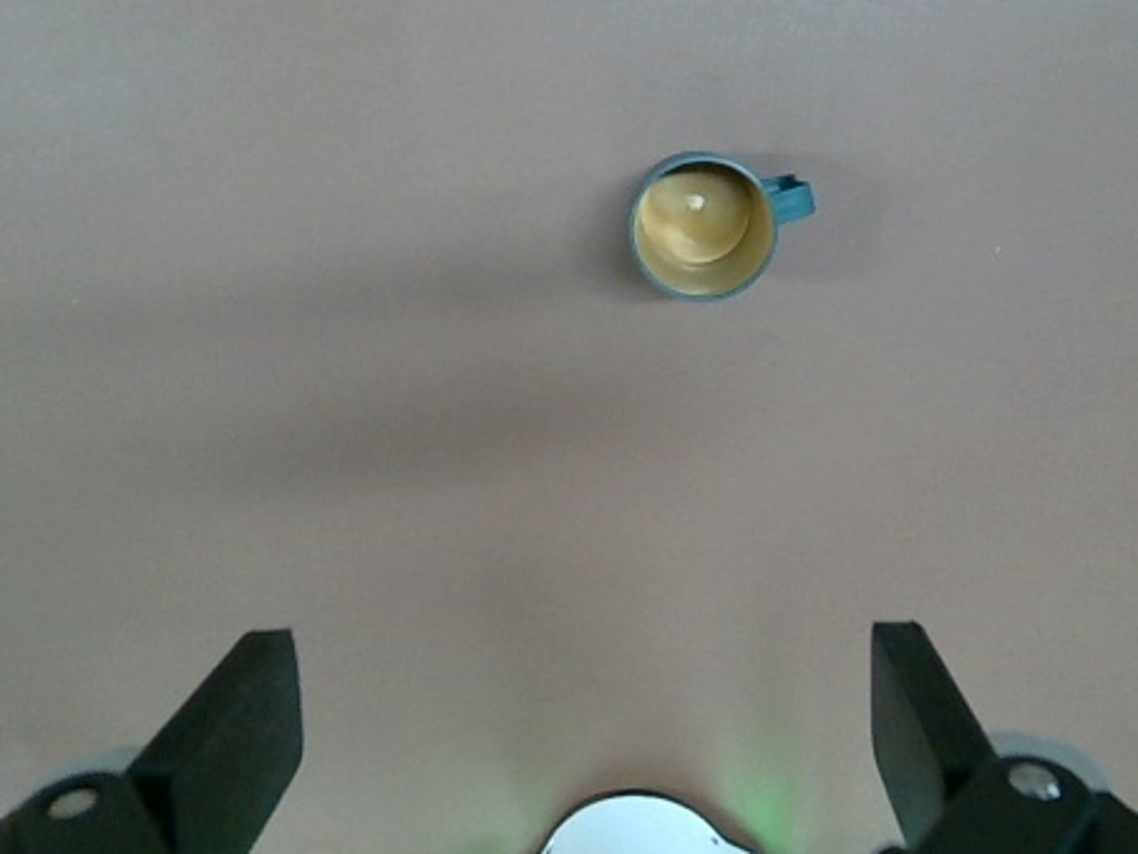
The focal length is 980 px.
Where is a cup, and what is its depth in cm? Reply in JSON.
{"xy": [703, 227], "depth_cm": 63.1}
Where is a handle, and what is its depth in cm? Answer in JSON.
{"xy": [786, 195], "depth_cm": 59.2}
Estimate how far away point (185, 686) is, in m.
0.718
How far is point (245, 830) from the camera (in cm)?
12.9
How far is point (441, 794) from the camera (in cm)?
73.3
